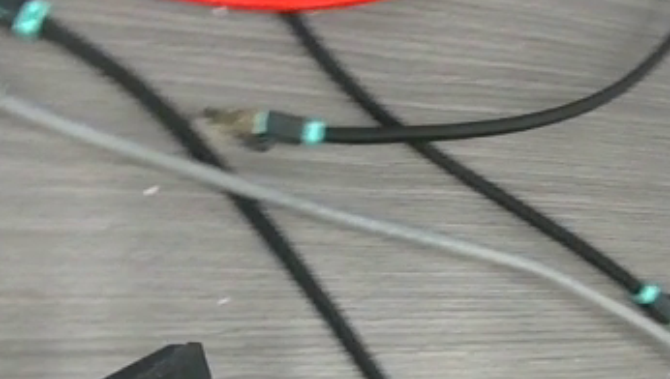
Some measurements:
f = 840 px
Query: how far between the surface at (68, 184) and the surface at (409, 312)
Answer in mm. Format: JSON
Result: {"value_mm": 130}
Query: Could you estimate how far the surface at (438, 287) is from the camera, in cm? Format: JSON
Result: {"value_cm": 33.0}
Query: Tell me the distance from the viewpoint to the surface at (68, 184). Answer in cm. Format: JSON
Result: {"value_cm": 29.5}
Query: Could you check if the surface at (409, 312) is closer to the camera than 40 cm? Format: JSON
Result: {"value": true}
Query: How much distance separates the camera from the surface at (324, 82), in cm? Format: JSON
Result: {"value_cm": 33.2}
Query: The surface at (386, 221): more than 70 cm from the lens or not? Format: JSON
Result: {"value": false}
